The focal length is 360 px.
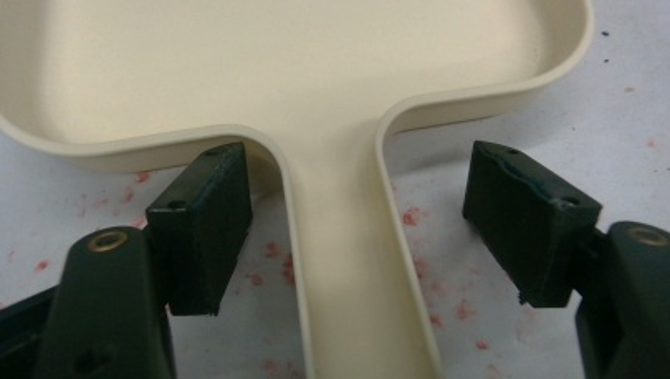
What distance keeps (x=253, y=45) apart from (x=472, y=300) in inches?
3.96

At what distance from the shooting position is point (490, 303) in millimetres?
97

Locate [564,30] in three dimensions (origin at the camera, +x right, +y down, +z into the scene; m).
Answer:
(0.067, -0.047, 0.104)

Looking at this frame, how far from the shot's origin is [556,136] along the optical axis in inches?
4.52

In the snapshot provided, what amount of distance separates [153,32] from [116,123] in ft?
0.111

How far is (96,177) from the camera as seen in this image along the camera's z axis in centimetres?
10.9

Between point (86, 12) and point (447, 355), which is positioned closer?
point (447, 355)

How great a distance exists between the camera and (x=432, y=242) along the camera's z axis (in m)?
0.102

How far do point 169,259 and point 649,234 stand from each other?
3.31 inches

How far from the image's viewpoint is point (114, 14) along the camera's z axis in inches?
4.66

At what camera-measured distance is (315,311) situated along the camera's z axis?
87 millimetres

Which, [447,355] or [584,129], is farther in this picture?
[584,129]

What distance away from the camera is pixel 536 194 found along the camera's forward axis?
2.65 inches

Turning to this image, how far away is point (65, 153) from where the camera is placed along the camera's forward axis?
0.083m

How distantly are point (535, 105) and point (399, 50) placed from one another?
4.9cm

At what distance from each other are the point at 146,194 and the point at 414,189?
80mm

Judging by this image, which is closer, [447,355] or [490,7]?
[447,355]

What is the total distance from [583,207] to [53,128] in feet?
0.452

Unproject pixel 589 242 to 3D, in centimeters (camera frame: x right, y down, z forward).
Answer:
(4.6, 1.0, 6.4)

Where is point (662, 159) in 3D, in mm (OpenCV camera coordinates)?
(104, -9, 112)

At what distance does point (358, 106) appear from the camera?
107 mm
